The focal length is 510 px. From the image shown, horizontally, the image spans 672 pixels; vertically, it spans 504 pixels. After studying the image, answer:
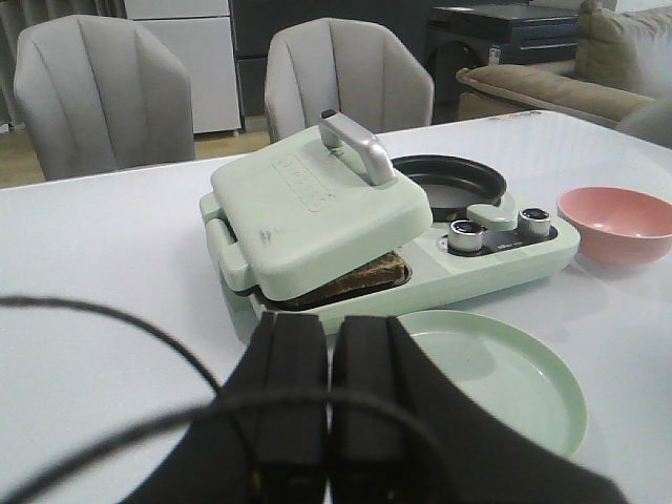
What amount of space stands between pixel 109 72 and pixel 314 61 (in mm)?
658

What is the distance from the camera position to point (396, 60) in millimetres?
1432

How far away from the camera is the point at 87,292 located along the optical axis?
56.4 cm

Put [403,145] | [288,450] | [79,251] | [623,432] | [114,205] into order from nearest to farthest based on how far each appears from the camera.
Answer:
[288,450]
[623,432]
[79,251]
[114,205]
[403,145]

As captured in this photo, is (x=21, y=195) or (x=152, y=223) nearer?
(x=152, y=223)

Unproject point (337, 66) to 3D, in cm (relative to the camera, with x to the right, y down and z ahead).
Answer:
(0.2, -45.7, 145.6)

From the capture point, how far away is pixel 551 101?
1.62 metres

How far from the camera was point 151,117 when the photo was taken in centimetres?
165.4

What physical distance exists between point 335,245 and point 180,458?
354 millimetres

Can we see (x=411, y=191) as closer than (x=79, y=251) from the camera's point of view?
Yes

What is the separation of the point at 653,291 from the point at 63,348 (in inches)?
23.52

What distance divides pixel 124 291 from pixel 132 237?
4.93 inches

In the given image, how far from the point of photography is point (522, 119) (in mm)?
1113

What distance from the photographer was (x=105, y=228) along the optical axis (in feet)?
2.28

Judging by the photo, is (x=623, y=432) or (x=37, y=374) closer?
(x=623, y=432)

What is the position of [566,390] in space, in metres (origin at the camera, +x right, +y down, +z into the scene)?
(0.181, 0.127, 0.409)

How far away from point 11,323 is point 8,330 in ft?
0.03

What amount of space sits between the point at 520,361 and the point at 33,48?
60.75 inches

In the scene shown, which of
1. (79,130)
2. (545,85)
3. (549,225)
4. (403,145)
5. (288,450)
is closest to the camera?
(288,450)

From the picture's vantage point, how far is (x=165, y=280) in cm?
58.2

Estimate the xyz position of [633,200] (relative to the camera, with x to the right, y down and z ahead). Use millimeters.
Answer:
(362, -35, 634)

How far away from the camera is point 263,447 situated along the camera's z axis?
2.90 inches

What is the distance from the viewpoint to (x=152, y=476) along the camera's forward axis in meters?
0.07
